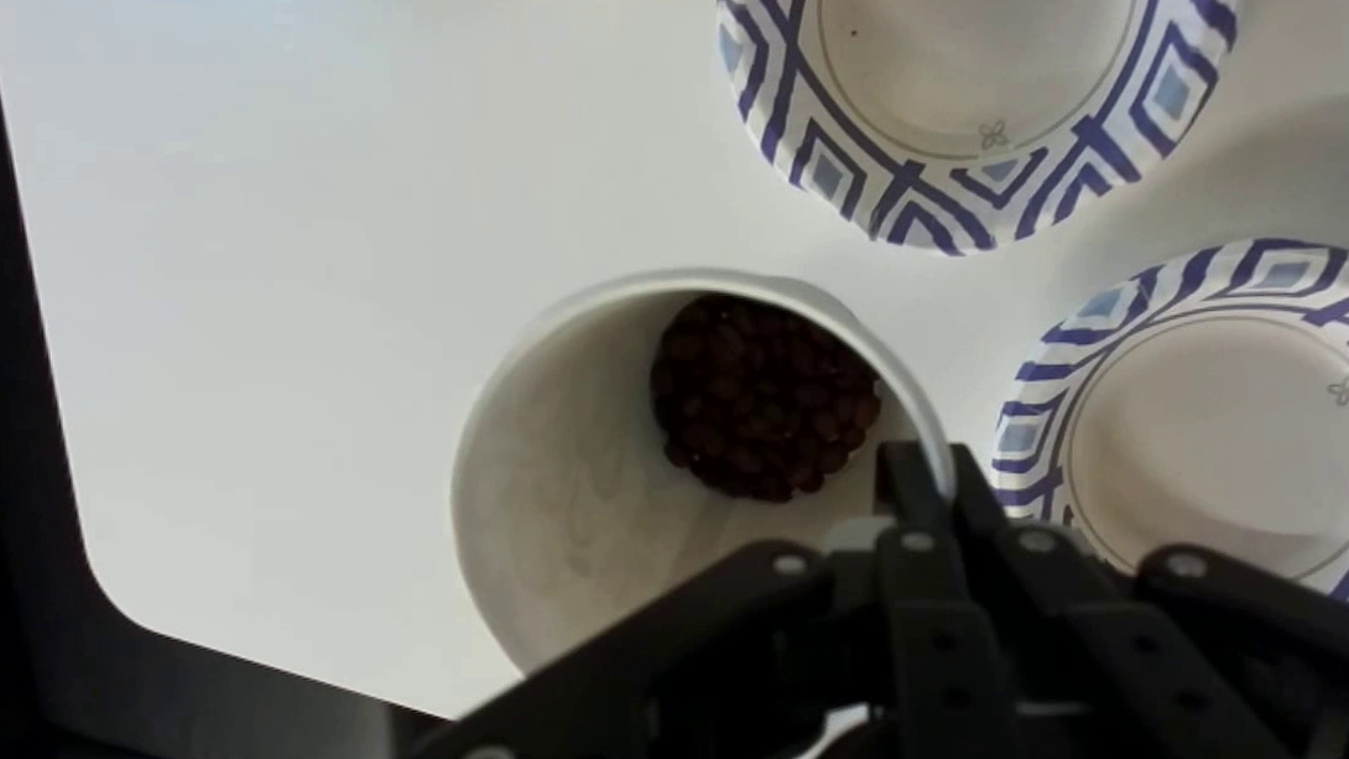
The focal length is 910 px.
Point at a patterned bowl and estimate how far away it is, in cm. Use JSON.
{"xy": [965, 92], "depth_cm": 30.4}
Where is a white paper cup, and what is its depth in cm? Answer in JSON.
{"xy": [592, 525], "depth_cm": 19.9}
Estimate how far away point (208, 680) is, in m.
0.96
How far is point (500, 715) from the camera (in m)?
0.09
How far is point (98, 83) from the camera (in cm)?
41.1
